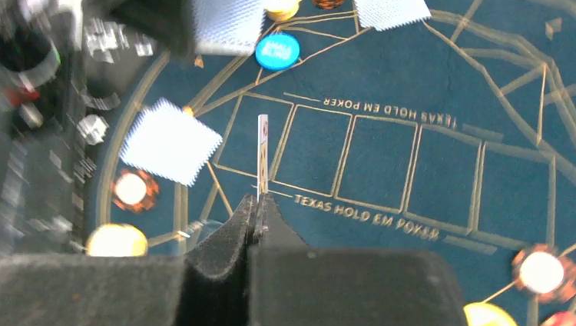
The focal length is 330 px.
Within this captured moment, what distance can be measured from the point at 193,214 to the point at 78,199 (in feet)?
0.440

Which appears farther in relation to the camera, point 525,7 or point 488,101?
point 525,7

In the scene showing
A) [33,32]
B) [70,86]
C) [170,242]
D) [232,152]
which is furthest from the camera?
[70,86]

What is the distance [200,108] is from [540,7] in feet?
1.257

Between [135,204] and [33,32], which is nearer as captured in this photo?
[135,204]

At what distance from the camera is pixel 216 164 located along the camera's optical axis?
1.109ft

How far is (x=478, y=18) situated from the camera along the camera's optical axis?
1.205 ft

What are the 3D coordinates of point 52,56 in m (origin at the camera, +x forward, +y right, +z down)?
(0.391, -0.287, -0.130)

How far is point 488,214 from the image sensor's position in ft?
0.970

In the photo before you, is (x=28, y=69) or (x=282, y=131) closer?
(x=282, y=131)

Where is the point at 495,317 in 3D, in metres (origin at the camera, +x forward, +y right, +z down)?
(0.264, 0.162, 0.120)

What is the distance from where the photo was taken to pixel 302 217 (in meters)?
0.310

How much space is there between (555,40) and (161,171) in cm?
42.7

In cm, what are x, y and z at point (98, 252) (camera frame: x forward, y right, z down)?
(29.6, -17.3, 8.2)

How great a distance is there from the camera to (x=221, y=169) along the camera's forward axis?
0.335 metres

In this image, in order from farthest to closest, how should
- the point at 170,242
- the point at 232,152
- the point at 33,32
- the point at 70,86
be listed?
the point at 70,86
the point at 33,32
the point at 232,152
the point at 170,242

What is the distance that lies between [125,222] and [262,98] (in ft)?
0.619

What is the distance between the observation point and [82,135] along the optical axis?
0.372 m

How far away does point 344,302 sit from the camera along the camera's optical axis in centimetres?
3.1

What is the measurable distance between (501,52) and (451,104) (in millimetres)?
84

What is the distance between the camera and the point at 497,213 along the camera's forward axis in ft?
0.969

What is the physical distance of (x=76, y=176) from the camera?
13.99 inches

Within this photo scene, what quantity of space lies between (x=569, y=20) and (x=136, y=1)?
0.418 meters
